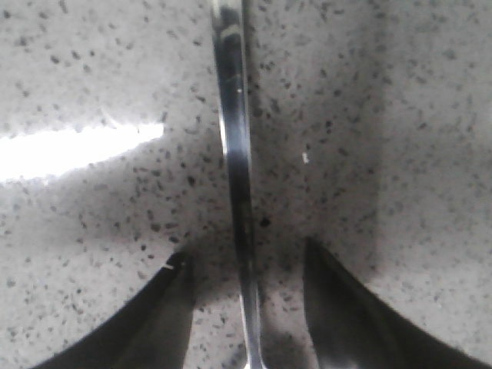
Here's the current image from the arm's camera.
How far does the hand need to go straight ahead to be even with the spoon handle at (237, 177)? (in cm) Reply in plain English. The spoon handle at (237, 177) is 1.0cm ahead.
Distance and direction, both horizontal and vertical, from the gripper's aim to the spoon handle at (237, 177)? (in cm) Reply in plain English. Jog 0.5cm left and 3.0cm up.
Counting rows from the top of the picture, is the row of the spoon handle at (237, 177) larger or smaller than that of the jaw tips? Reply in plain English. The row number is smaller for the spoon handle at (237, 177).
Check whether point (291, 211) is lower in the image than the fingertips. No.
